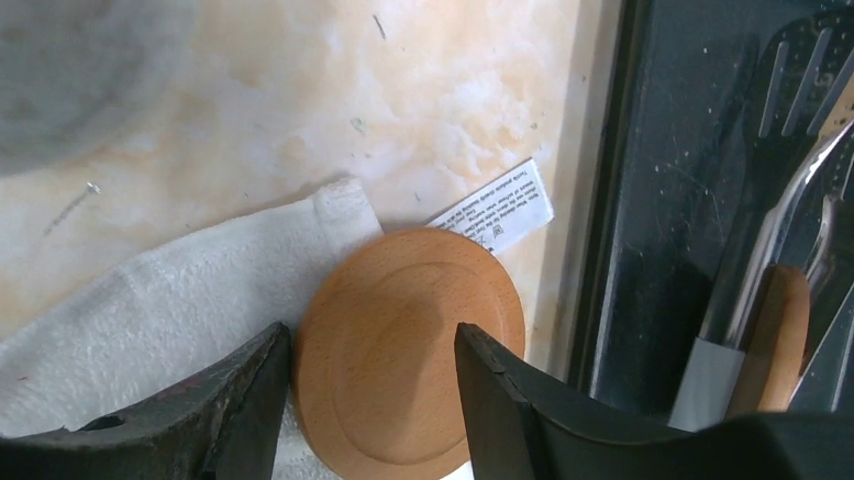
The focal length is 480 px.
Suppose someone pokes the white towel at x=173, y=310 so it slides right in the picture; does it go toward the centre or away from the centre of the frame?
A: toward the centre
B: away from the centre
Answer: A
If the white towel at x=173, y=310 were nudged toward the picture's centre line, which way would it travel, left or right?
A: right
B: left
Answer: A
